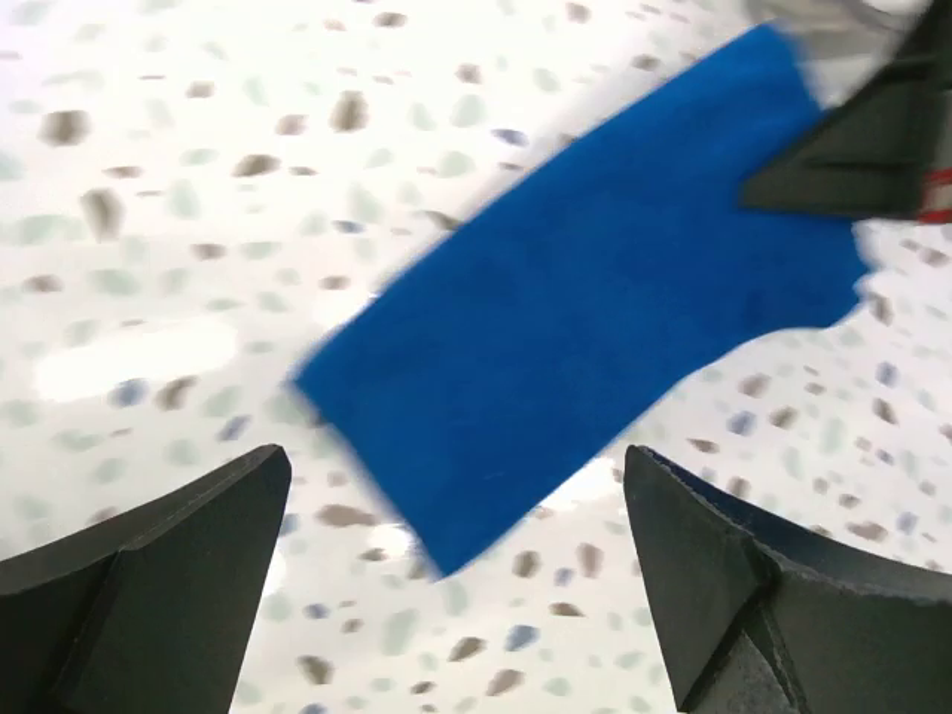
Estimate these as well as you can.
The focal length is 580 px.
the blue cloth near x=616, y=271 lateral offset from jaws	Right 7.8 cm.
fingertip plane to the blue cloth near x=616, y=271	15.8 cm.
